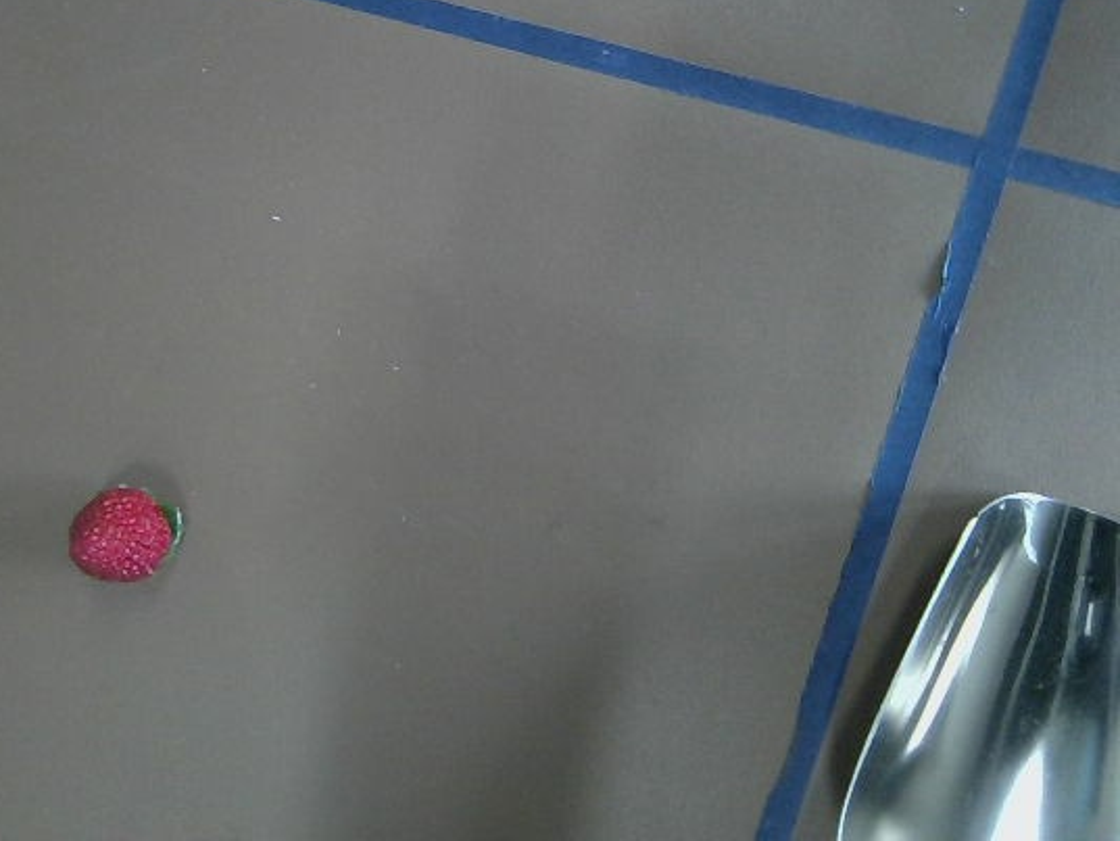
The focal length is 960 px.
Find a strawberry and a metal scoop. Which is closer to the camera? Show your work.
Strawberry: at (126, 533), depth ≈ 31.1 cm
Metal scoop: at (991, 746), depth ≈ 26.9 cm
Compare the depths: 26.9 < 31.1
Closer: metal scoop
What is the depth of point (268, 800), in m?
0.32
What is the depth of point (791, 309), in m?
0.30
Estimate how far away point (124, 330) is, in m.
0.34
